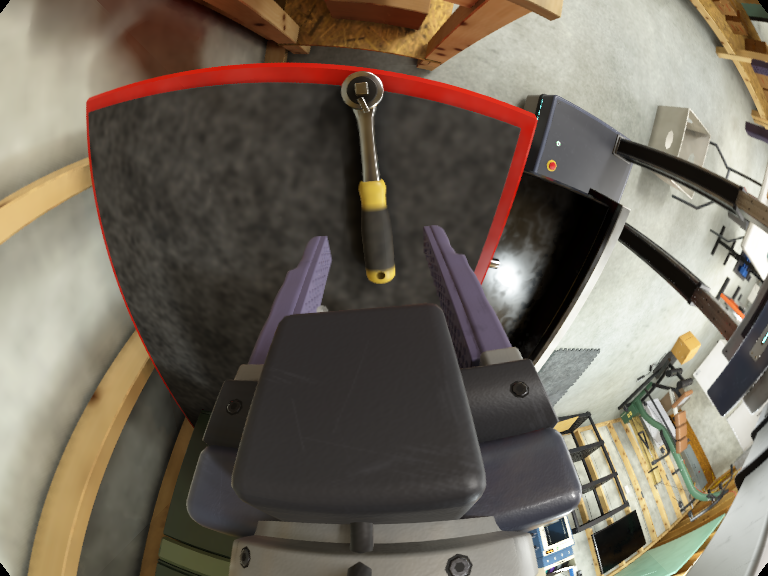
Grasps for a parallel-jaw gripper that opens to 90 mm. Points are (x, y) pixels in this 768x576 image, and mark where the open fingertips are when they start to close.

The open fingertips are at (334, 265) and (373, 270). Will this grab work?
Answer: No

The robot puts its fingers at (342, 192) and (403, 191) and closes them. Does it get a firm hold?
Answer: Yes

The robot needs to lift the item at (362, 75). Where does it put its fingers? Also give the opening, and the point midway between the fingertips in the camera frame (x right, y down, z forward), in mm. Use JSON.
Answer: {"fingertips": [[346, 184], [396, 180]], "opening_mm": 45, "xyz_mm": [-11, -95, 242]}

